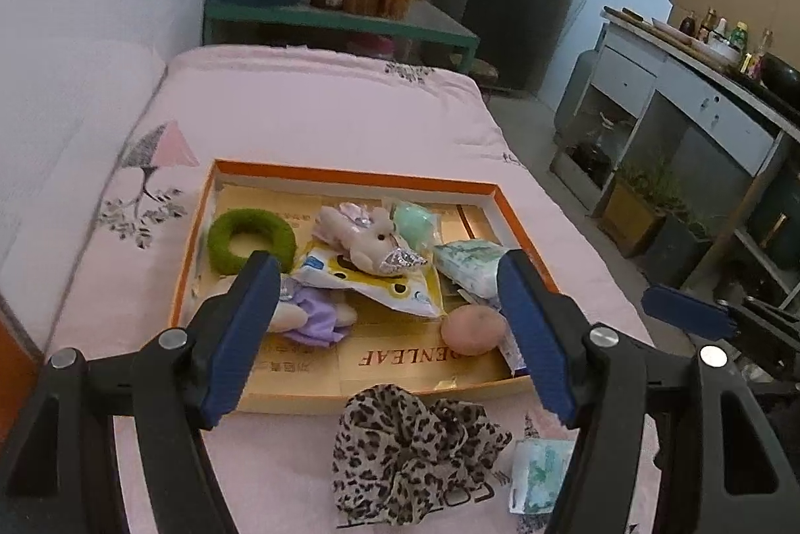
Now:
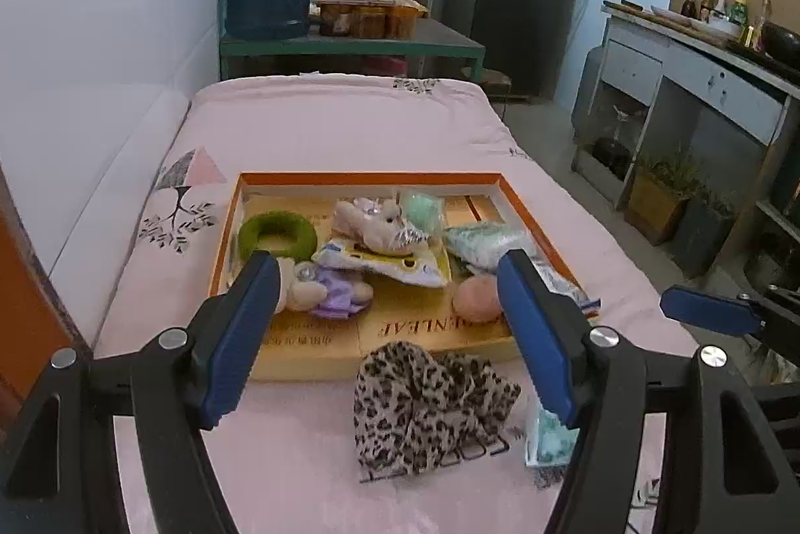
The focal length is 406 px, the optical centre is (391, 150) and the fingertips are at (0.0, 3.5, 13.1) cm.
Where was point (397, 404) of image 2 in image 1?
[384, 456]
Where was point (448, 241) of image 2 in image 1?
[439, 260]
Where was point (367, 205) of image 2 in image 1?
[354, 212]
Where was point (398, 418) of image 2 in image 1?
[383, 470]
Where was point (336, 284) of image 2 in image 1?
[318, 307]
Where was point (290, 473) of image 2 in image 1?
[262, 516]
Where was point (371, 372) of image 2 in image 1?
[357, 420]
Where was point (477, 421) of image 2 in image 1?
[467, 472]
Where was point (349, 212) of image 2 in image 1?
[335, 221]
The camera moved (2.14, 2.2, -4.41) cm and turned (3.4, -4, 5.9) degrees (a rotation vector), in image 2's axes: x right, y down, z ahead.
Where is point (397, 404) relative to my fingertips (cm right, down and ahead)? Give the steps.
Match in image 1: (384, 456)
Lens distortion: too large to triangulate
Depth by eye ≈ 20.2 cm
Right of the camera ≈ 0.3 cm
Down from the camera ≈ 14.7 cm
From the fingertips = (right, down, depth) - fingertips = (0.3, 14.7, 20.2) - (0.0, 3.5, 13.1) = (0.3, 11.2, 7.1) cm
Would the fingertips close on that exact spot? no
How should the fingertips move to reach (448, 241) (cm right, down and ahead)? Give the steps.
Match in image 1: (439, 260)
Lens distortion: small
Without the rotation = (439, 260) rotated by (-3.4, 4, -5.9) degrees = (482, 281)
Parallax in y = 281 - 241 = 40 px
Pixels from centre = 281 - 150 = 131 px
Depth = (focal length × move down - pixels from centre × move ahead) / parallax = (406 × 2.2 - 131 × (-4.41)) / 40 = (893.2 - (-577.71)) / 40 = 1470.91 / 40 = 36.8 cm
Right of the camera ≈ 5.2 cm
Down from the camera ≈ 8.4 cm
From the fingertips = (right, down, depth) - fingertips = (5.2, 8.4, 36.8) - (0.0, 3.5, 13.1) = (5.2, 4.9, 23.7) cm
Would the fingertips close on that exact spot? no
